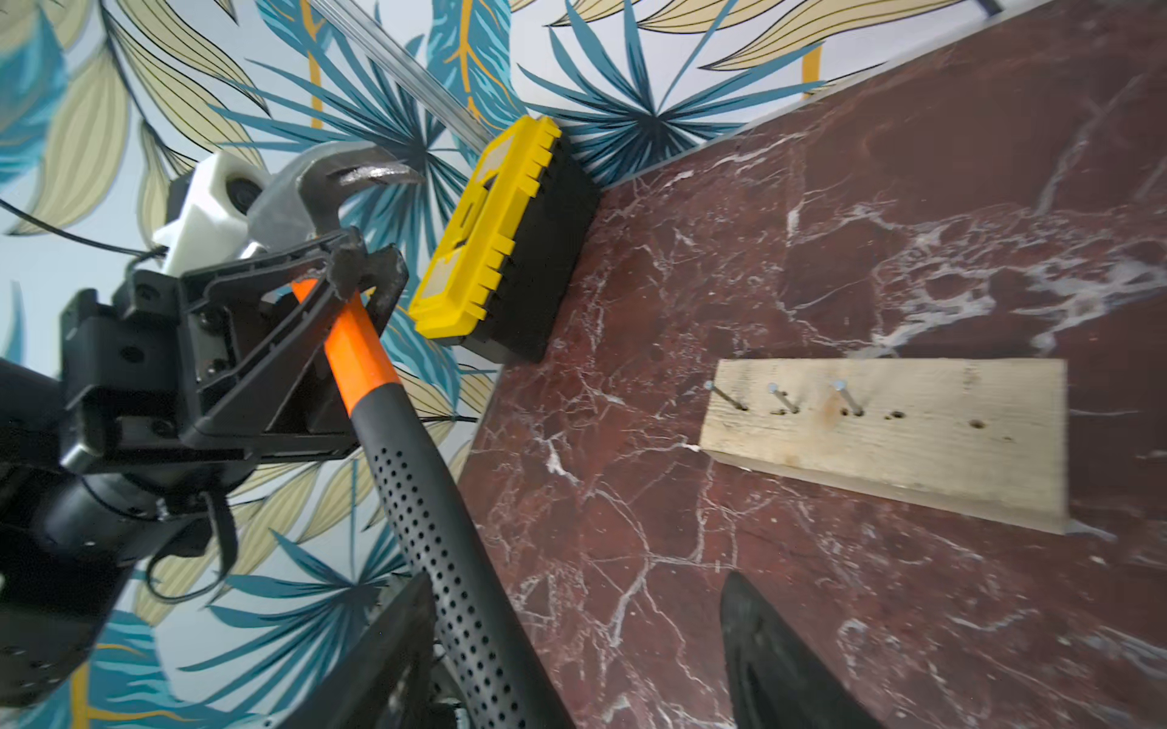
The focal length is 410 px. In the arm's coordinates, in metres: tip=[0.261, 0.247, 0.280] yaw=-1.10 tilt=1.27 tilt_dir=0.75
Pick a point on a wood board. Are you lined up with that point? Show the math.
Wood board: pixel (885, 435)
Where the gripper would land if it went straight down: (872, 677)
Offset right in the image ≈ 0.064 m
Offset up in the image ≈ 0.111 m
Image right, in the arm's axes = (cos(yaw), sin(yaw)) = (cos(-1.10), sin(-1.10)) = (0.454, -0.891)
Image up, in the arm's axes = (-sin(yaw), cos(yaw)) = (0.891, 0.454)
Move = offset right × image right + offset up × image up = 0.064 × (0.454, -0.891) + 0.111 × (0.891, 0.454) = (0.128, -0.007) m
Goal = tip + move = (0.261, 0.247) + (0.128, -0.007) = (0.389, 0.240) m
Distance to move = √(0.128² + (-0.007)²) = 0.128 m
Lined up (within 0.02 m)? 0.128 ≥ 0.02, so no
